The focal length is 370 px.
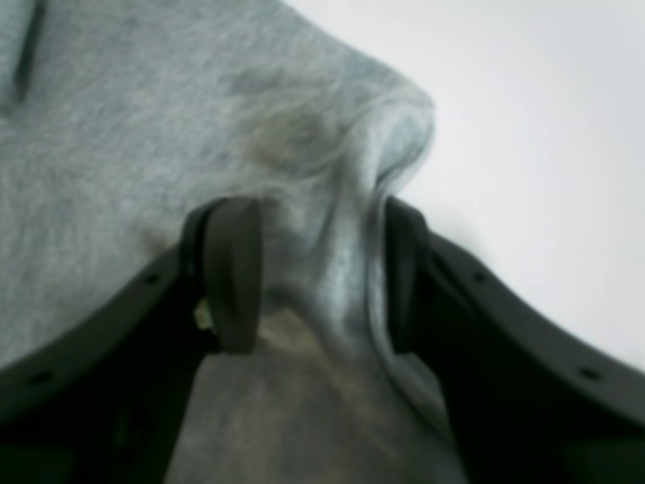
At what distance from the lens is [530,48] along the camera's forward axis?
114 mm

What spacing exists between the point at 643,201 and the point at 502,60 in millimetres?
57

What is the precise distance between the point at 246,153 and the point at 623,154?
0.357 ft

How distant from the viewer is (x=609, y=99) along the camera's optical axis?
0.106 meters

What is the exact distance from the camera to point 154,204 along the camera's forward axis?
4.69 inches

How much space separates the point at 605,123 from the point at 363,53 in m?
0.074

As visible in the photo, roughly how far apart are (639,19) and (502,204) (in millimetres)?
68

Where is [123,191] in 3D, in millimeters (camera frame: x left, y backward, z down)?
(66, -121, -17)

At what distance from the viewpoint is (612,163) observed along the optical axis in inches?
4.02

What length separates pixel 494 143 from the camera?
0.366ft

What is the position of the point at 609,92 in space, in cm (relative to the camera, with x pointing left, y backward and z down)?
(-8.2, -10.6, -4.3)

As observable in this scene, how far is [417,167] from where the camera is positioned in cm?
10.8

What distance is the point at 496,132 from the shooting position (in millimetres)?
112

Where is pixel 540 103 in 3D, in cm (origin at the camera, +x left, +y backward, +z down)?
(-6.5, -11.0, -4.1)

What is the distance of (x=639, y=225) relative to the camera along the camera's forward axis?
0.320ft

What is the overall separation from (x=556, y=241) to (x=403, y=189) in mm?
44

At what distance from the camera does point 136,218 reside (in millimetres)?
119
